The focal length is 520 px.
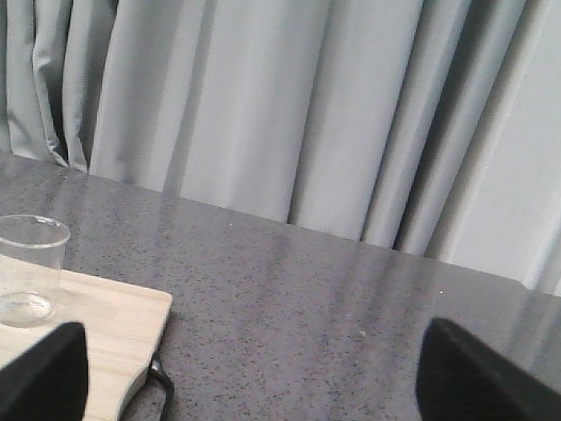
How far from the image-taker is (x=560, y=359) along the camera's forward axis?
0.557 meters

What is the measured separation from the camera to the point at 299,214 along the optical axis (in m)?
0.768

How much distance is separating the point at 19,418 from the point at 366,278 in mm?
567

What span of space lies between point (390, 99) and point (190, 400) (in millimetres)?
502

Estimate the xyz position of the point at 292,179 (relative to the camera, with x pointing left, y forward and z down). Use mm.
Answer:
(-17, 745, -44)

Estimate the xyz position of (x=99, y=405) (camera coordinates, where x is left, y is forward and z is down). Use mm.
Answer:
(101, 288, 108)

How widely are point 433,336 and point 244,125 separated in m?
0.628

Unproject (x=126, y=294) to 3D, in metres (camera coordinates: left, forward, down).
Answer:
(0.122, 0.410, 0.067)

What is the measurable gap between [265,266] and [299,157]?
219 millimetres

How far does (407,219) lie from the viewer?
777 mm

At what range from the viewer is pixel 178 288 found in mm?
483

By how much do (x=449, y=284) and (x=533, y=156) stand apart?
0.709 ft

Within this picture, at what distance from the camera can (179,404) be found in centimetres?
33.5

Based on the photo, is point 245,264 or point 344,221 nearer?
point 245,264

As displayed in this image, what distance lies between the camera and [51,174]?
27.14 inches

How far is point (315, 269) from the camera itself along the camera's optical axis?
0.617 meters

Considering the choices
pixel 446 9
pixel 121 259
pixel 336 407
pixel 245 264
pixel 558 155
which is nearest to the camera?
pixel 336 407

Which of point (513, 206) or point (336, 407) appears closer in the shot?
point (336, 407)

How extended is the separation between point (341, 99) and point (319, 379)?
425mm

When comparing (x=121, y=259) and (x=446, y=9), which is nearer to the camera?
(x=121, y=259)

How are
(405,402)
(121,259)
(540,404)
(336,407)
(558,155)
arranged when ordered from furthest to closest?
(558,155)
(121,259)
(405,402)
(336,407)
(540,404)

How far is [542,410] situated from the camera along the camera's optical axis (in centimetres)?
7.8

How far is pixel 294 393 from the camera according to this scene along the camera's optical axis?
378 mm
